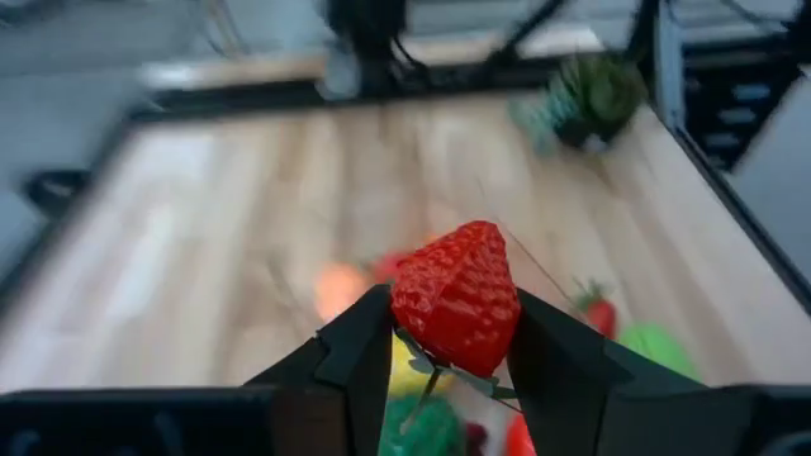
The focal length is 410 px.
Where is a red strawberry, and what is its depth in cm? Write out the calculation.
Position in the image: (453, 298)
Endpoints: (392, 309), (520, 309)
Apparent size = 520 - 392 = 128 px
True size ≈ 2.8 cm
Depth = focal length * true size / apparent size = 410 * 2.8 / 128 = 9.0 cm
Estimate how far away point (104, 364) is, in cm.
35.4
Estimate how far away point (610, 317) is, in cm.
31.9
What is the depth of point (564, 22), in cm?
69.1
